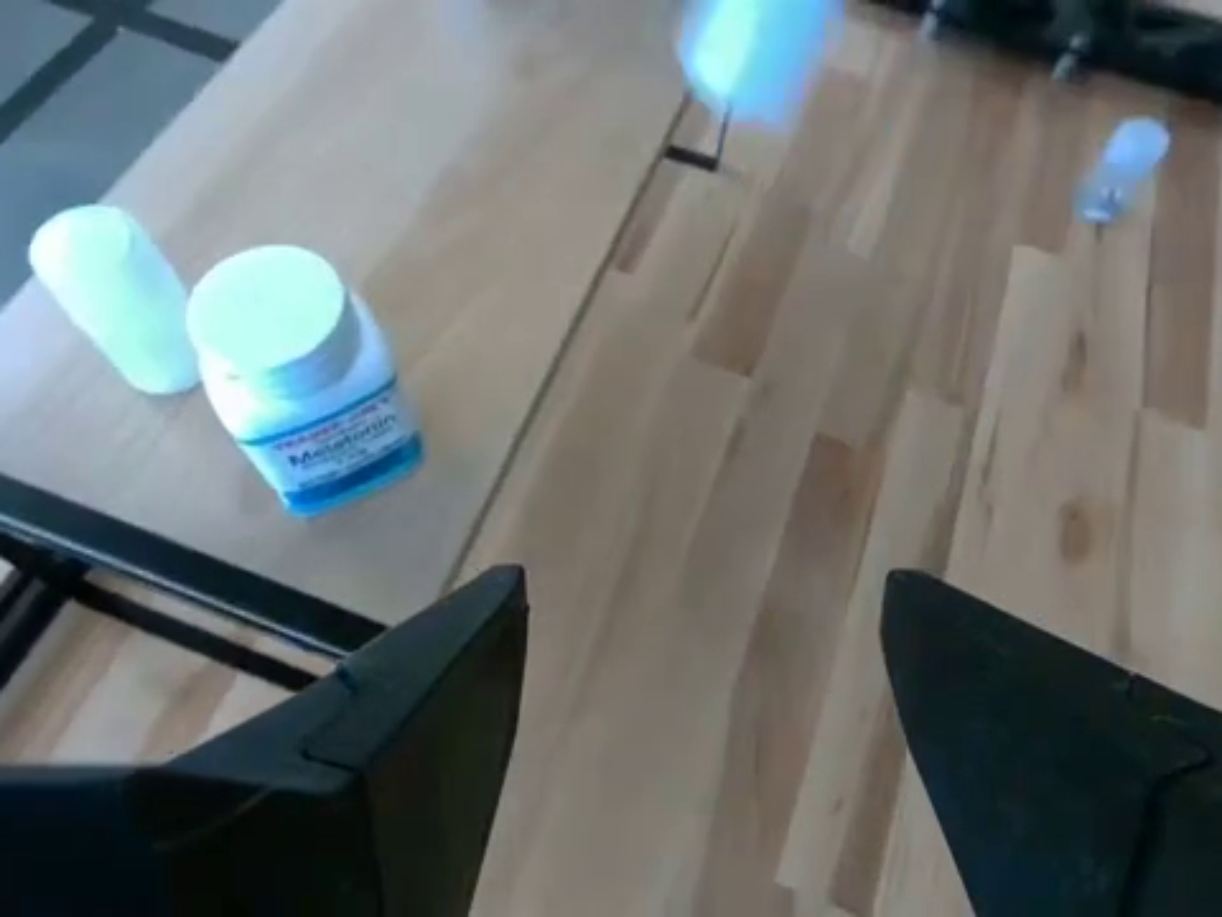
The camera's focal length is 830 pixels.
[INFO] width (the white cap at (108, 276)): 3.3 centimetres
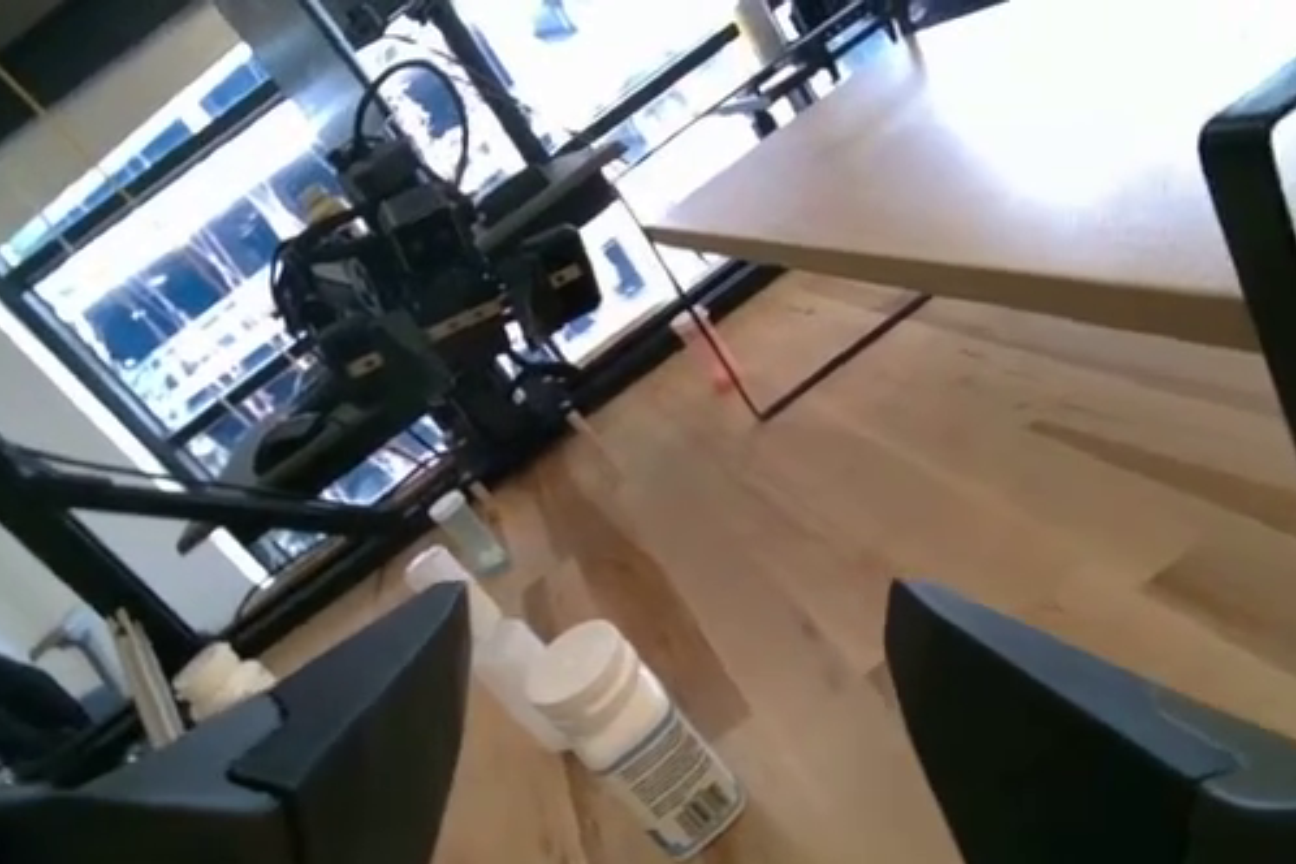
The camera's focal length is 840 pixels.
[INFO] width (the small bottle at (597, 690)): 3.5 centimetres
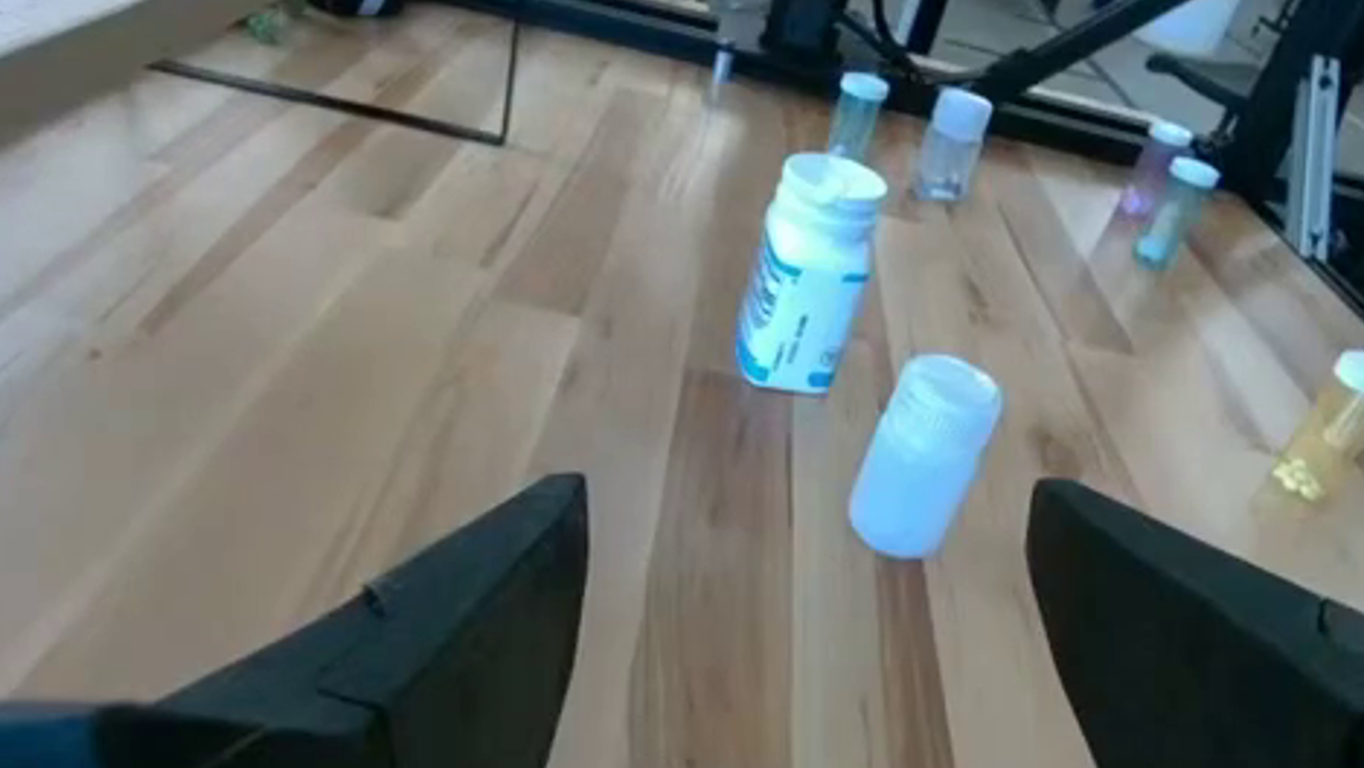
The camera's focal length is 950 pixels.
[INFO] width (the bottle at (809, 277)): 4.0 centimetres
